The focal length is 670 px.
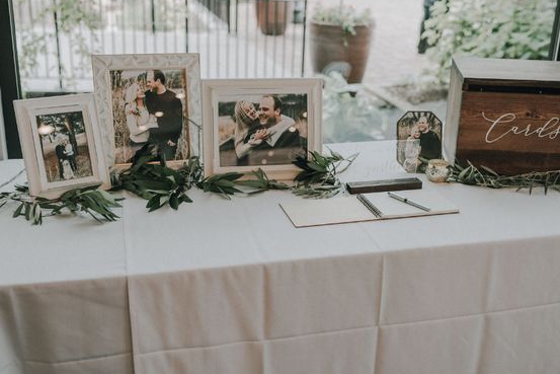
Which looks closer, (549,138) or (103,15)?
(549,138)

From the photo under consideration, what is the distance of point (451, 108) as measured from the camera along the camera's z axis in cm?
188

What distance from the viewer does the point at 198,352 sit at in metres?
1.37

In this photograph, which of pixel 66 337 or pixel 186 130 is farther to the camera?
pixel 186 130

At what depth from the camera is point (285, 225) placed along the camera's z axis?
1.51 meters

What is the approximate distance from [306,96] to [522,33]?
1.18 m

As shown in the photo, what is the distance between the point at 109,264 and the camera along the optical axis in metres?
1.31

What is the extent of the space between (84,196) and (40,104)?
0.23 m

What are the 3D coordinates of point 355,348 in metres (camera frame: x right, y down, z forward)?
(0.17, 0.35, 1.47)

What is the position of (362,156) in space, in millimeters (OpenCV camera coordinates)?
(238, -88, 1949)

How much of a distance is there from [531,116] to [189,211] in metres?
0.93

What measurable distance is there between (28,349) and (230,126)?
27.9 inches

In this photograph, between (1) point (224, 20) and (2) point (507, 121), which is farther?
(1) point (224, 20)

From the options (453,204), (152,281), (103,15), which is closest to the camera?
(152,281)

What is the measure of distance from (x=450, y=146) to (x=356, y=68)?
624mm

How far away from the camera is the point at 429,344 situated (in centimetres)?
151

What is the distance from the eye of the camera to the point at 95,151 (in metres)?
1.61

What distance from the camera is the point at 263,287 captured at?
4.47ft

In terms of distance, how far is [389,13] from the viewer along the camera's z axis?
7.58 ft

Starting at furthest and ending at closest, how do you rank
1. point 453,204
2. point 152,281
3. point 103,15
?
point 103,15, point 453,204, point 152,281

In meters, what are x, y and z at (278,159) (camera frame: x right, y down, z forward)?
(0.00, -0.07, 1.75)

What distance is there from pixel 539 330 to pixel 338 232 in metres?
0.55

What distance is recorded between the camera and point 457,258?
4.78ft
